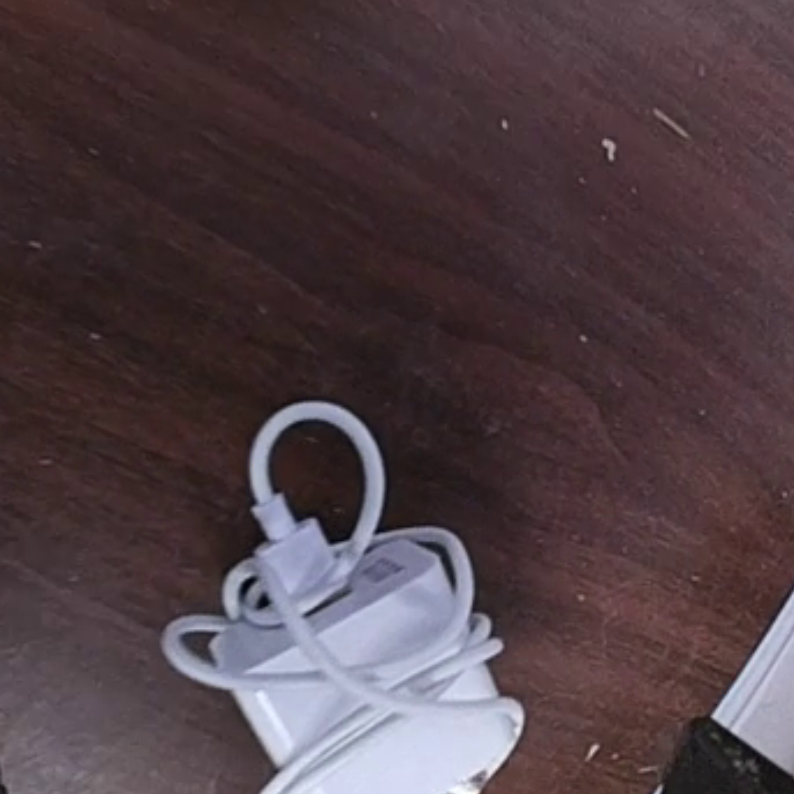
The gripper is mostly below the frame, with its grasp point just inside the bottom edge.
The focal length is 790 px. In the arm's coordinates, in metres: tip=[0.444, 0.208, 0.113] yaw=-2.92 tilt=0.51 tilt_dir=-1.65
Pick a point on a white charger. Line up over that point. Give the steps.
White charger: pixel (355, 649)
Where the gripper would land: (284, 662)
Error right in the image ~ 0.014 m
Error up in the image ~ 0.002 m
Image right, in the arm's axes = (cos(yaw), sin(yaw)) = (cos(-2.92), sin(-2.92)) = (-0.976, -0.220)
Image up, in the arm's axes = (-sin(yaw), cos(yaw)) = (0.220, -0.976)
Move = error right * image right + error up * image up = 0.014 * (-0.976, -0.220) + 0.002 * (0.220, -0.976) = (-0.013, -0.005) m
New position = tip + move = (0.444, 0.208) + (-0.013, -0.005) = (0.431, 0.203) m
Length of the move = sqrt((-0.013)**2 + (-0.005)**2) = 0.014 m
Lined up to begin with (within 0.02 m)? 0.014 < 0.02, so yes
